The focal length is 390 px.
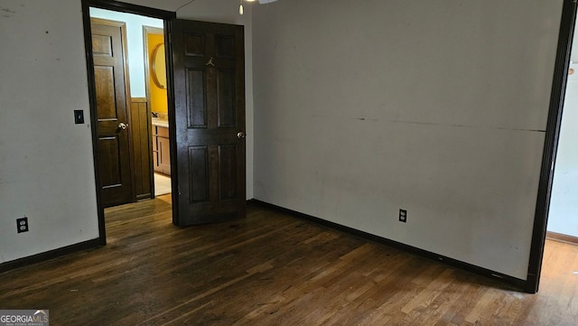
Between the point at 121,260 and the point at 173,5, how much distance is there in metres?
2.28

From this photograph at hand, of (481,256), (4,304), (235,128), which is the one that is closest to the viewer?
(4,304)

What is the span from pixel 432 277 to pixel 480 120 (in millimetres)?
1186

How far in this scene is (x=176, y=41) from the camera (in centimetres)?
351

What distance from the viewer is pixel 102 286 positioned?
8.73ft

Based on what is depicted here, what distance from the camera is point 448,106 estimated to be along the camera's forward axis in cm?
293

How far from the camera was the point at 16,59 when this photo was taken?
2750mm

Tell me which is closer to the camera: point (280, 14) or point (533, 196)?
point (533, 196)

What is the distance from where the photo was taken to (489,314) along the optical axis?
240 cm

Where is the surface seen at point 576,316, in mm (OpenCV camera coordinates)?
(1754, 936, 2391)

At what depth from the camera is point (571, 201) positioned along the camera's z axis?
351 cm

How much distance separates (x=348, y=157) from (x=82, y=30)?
2.43 m

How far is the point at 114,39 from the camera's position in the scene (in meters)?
4.17

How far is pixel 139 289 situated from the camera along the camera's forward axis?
2633 millimetres

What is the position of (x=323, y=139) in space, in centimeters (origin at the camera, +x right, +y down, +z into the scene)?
(34, -23, 379)

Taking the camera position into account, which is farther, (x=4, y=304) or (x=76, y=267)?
(x=76, y=267)

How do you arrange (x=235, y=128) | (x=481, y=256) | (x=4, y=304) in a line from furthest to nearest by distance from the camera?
1. (x=235, y=128)
2. (x=481, y=256)
3. (x=4, y=304)

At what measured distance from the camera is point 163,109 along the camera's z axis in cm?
627

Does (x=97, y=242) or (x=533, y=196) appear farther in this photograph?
(x=97, y=242)

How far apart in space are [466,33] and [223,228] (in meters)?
2.67

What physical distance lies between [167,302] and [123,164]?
95.4 inches

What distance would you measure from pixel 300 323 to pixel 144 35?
3.71m

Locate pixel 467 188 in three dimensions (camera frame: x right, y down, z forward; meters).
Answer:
(1.32, 0.19, 2.91)
